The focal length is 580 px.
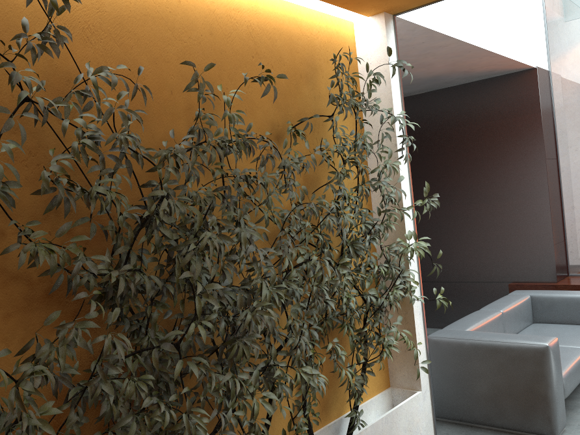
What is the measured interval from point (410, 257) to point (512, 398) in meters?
1.34

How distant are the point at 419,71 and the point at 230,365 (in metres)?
4.40

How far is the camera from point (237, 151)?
9.07 ft

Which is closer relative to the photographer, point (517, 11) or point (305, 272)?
point (305, 272)

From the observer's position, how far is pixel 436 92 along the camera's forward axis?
7079 millimetres

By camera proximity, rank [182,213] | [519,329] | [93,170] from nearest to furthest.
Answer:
1. [93,170]
2. [182,213]
3. [519,329]

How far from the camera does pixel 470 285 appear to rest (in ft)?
23.0

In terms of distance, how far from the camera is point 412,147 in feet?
24.1

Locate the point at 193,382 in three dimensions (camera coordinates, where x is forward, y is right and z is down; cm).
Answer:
(279, -46, 79)

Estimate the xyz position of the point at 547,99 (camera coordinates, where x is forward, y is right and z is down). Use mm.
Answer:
(6505, 2936, -1344)

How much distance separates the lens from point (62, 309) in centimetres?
232

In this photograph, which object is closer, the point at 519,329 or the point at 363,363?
the point at 363,363

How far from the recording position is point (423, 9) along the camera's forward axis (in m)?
4.33

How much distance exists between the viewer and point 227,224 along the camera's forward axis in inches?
99.4

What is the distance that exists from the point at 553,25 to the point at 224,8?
498 centimetres

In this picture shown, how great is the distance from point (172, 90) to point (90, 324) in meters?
1.30

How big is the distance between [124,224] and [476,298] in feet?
18.4

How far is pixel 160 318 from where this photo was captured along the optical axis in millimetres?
2670

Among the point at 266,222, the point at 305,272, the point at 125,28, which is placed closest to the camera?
the point at 125,28

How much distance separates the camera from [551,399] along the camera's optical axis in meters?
3.82

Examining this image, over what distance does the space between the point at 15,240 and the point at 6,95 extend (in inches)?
21.7

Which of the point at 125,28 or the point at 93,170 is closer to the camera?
the point at 93,170

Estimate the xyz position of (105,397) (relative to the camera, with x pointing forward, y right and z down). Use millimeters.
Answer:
(2046, -650, 633)
